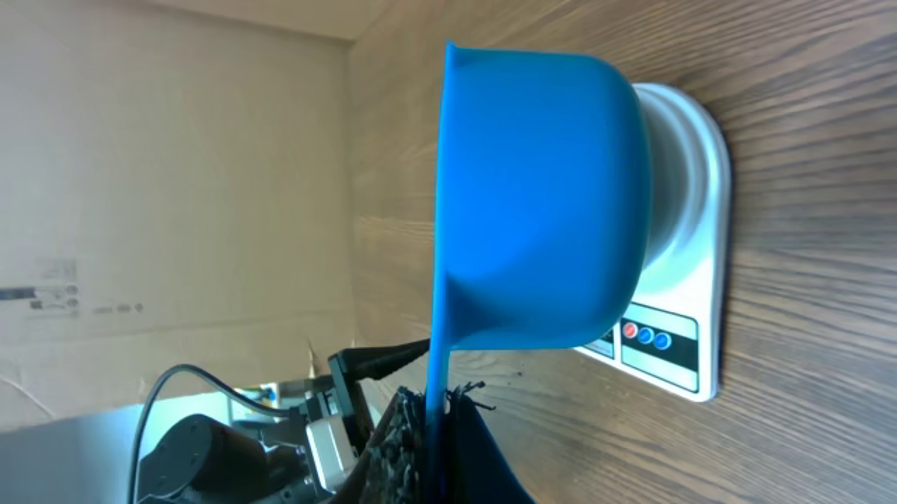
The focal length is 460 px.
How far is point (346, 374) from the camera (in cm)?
36.9
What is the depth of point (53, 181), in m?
0.796
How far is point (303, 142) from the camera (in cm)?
99.5
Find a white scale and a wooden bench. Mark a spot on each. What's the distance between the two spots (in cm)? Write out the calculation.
White scale: pixel (708, 210), depth ≈ 28.5 cm
Wooden bench: pixel (813, 282), depth ≈ 25.6 cm
Offset in the image plane ≈ 6.1 cm
Depth offset = 28.5 − 25.6 = 2.9 cm
Straight-line distance = √(offset in the image plane² + depth offset²) = √(6.1² + 2.9²) = 6.8 cm
